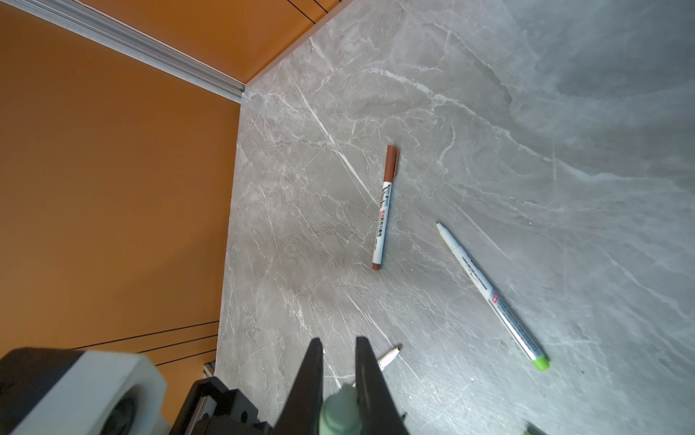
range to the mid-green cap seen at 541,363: 0.18 m
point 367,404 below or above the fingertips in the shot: below
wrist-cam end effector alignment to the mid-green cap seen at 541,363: 0.15 m right, 0.09 m down
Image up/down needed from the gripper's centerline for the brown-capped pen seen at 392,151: up
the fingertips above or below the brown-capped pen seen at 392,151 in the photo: below
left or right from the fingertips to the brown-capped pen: right
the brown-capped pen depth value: 0.29 m
